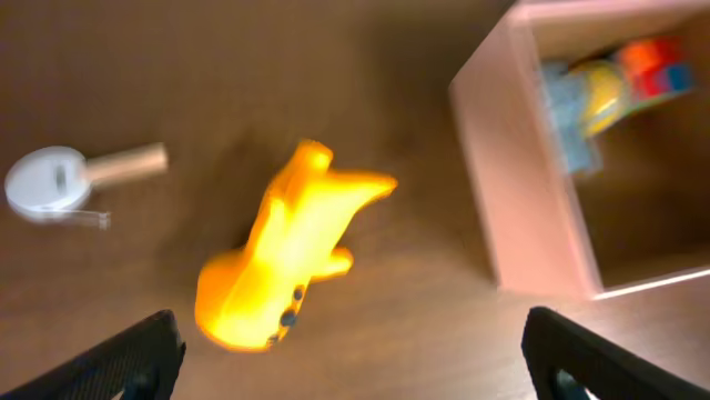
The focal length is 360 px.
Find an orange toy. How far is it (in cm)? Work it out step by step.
Position in the image: (255, 279)
Endpoints: (218, 342), (350, 173)
Apparent size = √((350 − 218)² + (342 − 173)²) = 214 px
Physical size ≈ 13.3 cm
Depth = focal length × physical size / apparent size = 360 × 13.3 / 214 = 22.4 cm
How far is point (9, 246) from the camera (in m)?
0.255
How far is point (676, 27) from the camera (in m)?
0.289
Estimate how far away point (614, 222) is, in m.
0.320
